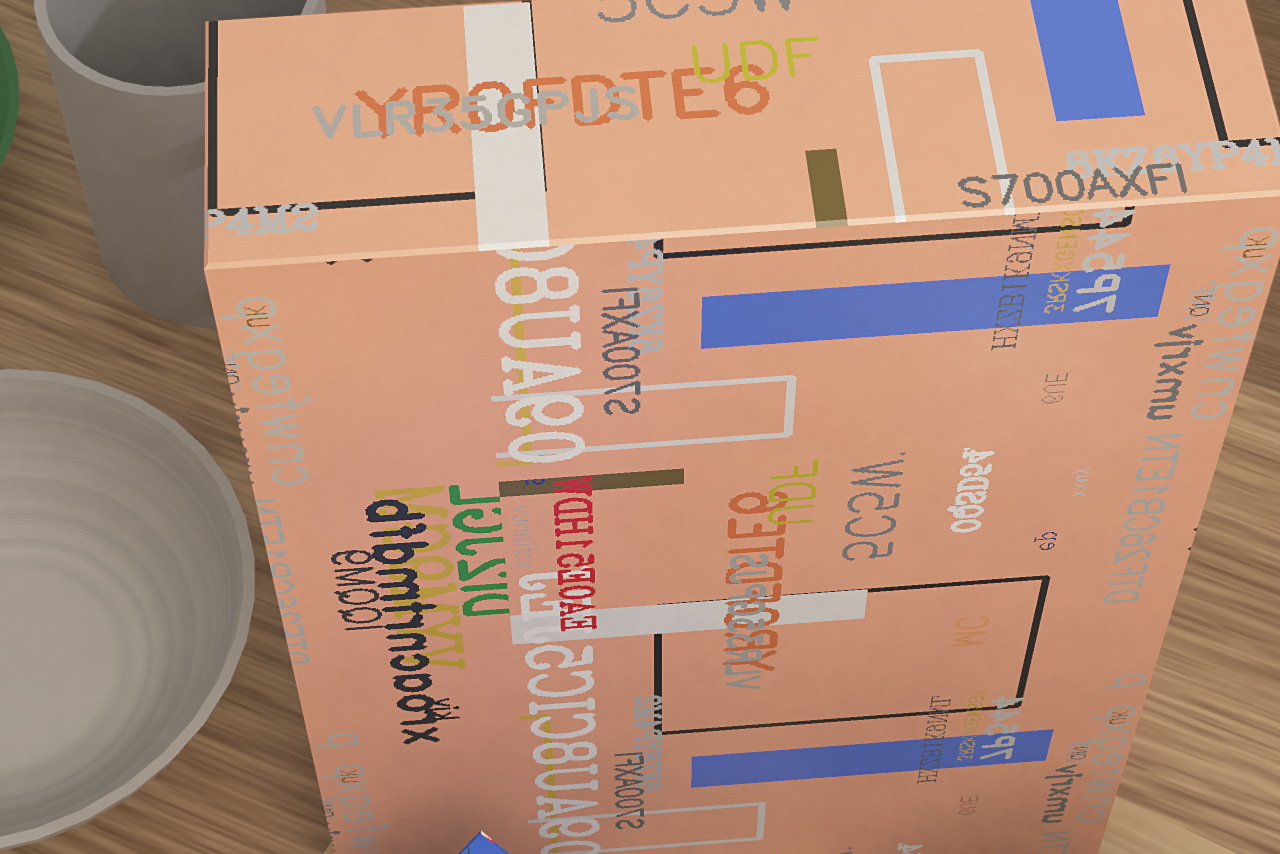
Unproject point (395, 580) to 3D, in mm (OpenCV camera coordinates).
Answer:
(-50, 31, 568)

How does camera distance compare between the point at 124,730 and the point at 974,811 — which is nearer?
the point at 974,811

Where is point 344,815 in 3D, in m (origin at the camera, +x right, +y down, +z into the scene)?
(-0.069, 0.091, 0.654)

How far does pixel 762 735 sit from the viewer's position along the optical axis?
2.094 ft

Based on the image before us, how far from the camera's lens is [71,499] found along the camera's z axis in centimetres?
75.6

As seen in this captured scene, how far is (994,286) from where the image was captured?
1.645 ft

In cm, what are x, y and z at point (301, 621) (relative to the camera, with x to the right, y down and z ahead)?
(-7.0, 4.0, 57.9)

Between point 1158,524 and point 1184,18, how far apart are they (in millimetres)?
116

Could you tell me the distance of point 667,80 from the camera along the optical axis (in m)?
0.501

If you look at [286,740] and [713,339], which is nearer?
[713,339]

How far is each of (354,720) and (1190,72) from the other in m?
0.237

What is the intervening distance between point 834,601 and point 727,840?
4.51 inches

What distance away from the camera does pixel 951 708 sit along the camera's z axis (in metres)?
0.635

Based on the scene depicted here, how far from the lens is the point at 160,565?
0.745 meters

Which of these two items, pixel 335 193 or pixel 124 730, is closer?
pixel 335 193

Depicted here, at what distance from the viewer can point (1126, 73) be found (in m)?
0.501

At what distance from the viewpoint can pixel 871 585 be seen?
1.923 feet

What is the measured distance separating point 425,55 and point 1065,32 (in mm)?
116

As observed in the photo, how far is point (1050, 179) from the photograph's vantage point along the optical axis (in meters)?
0.487

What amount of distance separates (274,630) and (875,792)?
177 millimetres

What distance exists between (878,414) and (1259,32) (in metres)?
1.540

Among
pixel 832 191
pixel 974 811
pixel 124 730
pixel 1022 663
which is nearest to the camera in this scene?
pixel 832 191

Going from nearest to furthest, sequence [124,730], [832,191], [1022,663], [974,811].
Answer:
1. [832,191]
2. [1022,663]
3. [974,811]
4. [124,730]
